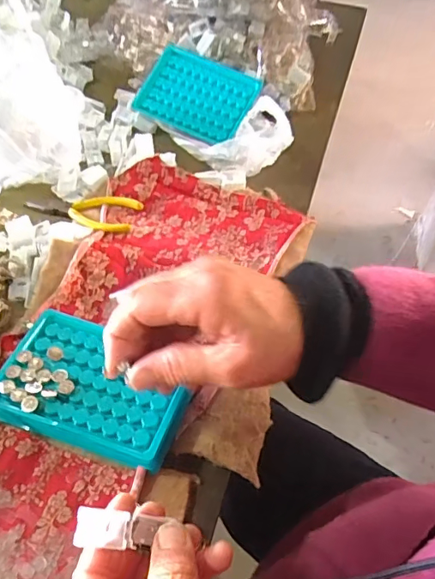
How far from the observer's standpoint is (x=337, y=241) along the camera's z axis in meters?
1.508

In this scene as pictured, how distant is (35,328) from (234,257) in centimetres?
20.9

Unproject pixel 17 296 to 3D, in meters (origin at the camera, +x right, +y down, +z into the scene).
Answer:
(-0.186, 0.013, 0.452)

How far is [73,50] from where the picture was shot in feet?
2.436

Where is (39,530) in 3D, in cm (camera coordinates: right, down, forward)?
(-12.0, 16.2, 29.0)

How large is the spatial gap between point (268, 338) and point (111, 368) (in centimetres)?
9.6

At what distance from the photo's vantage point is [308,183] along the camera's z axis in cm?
61.3

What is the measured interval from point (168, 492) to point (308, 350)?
5.47 inches

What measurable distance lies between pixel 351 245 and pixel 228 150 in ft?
3.304

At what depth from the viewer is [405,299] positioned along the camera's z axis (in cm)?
29.3

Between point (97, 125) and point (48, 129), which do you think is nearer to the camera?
point (48, 129)

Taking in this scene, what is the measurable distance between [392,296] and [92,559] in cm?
22.1

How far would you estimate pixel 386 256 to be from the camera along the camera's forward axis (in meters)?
1.565

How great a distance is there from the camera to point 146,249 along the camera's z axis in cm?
49.6

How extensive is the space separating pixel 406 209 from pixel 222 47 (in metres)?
1.239

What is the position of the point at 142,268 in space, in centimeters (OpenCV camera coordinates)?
(-7.0, -1.2, 46.4)

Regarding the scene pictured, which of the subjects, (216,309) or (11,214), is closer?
(216,309)

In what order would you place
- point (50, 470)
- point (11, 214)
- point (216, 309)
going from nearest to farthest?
point (216, 309) → point (50, 470) → point (11, 214)

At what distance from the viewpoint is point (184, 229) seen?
524mm

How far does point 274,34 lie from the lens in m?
0.687

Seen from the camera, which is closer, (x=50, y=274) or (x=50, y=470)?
(x=50, y=470)

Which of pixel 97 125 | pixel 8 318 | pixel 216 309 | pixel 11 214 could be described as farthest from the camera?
pixel 97 125

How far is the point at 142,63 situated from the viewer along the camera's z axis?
0.702m
